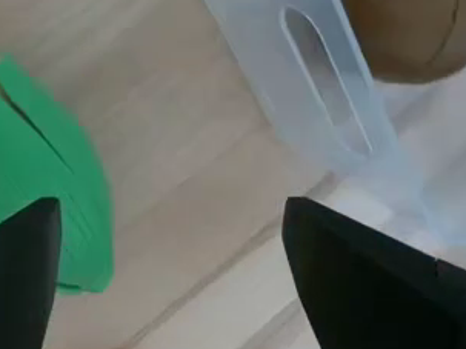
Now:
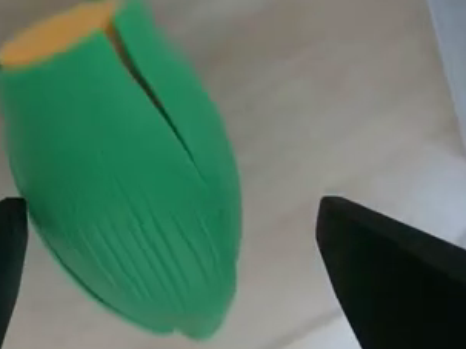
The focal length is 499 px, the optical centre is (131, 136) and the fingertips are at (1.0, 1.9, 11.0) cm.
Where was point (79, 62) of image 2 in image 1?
out of view
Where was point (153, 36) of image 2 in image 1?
[28, 81]
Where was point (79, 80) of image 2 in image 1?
out of view
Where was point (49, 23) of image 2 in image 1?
out of view
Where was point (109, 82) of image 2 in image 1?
out of view
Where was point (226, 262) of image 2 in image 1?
[104, 238]
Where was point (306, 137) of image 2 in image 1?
[157, 143]
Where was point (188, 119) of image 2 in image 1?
[57, 135]
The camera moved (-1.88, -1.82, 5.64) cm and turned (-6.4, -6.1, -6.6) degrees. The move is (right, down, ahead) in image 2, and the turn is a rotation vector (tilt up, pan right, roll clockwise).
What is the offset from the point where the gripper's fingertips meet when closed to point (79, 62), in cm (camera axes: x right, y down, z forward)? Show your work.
In image 1: out of view, so can't triangulate
Depth: about 9.3 cm
Right of the camera = (x - centre x) * depth / focal length = (79 - 131) * 9.3 / 499 = -1.0 cm
Down from the camera = (y - centre y) * depth / focal length = (62 - 136) * 9.3 / 499 = -1.4 cm
From the fingertips = (right, down, depth) - fingertips = (-1.0, -1.4, 9.3) - (1.0, 1.9, 11.0) = (-2.0, -3.3, -1.7) cm
If I closed now, would that point be between the fingertips? no
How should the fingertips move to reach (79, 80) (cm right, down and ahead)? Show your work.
In image 1: out of view, so can't triangulate
Depth: about 9.4 cm
Right of the camera = (x - centre x) * depth / focal length = (79 - 131) * 9.4 / 499 = -1.0 cm
Down from the camera = (y - centre y) * depth / focal length = (80 - 136) * 9.4 / 499 = -1.1 cm
From the fingertips = (right, down, depth) - fingertips = (-1.0, -1.1, 9.4) - (1.0, 1.9, 11.0) = (-2.0, -3.0, -1.6) cm
If I closed now, would that point be between the fingertips? no
